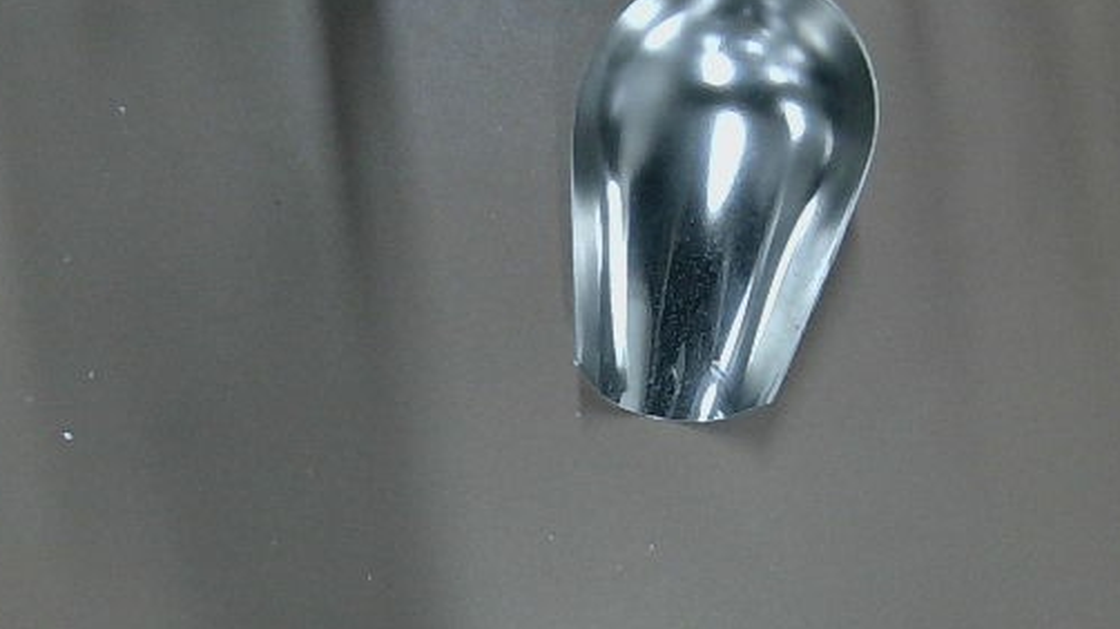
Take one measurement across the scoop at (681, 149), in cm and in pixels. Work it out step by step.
Physical span ≈ 9.5 cm
Edges: (573, 145), (868, 158)
Apparent span = √((868 − 573)² + (158 − 145)²) = 295 px
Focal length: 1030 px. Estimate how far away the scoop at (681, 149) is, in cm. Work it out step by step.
Distance from the camera = focal length × physical span ÷ apparent span = 1030 × 9.5 ÷ 295 = 33.2 cm
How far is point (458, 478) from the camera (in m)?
0.367
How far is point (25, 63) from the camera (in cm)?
36.8
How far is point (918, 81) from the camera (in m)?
0.363
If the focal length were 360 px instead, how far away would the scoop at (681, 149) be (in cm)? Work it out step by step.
Distance from the camera = focal length × physical span ÷ apparent span = 360 × 9.5 ÷ 295 = 11.6 cm
